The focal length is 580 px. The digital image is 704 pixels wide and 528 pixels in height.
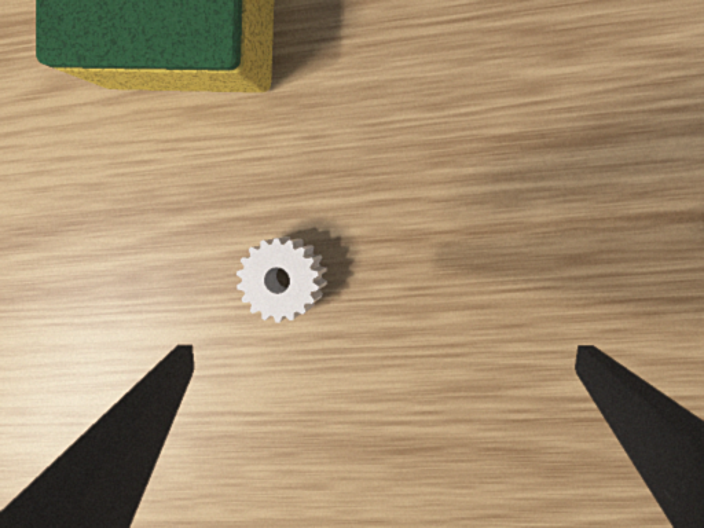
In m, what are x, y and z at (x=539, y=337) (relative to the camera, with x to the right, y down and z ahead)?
(0.066, 0.026, 0.203)

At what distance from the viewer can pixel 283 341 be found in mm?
217

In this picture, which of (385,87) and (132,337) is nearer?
(385,87)

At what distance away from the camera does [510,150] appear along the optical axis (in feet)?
0.653

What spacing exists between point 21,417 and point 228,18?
180mm

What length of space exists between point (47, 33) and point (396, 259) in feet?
0.438

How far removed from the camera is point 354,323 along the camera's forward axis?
8.35 inches

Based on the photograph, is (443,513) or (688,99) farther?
(443,513)

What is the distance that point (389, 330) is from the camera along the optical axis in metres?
0.210

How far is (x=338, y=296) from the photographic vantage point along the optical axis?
0.212 metres

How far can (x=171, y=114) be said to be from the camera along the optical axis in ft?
0.707

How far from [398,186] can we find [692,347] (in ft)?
0.375

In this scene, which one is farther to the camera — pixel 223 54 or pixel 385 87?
pixel 385 87

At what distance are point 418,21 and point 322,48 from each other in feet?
0.114

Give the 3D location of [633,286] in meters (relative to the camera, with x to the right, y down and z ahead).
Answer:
(0.096, 0.008, 0.197)

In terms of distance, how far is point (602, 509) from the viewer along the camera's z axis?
205 millimetres

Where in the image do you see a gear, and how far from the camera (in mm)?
[268,285], 203 mm

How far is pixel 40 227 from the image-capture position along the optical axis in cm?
22.7
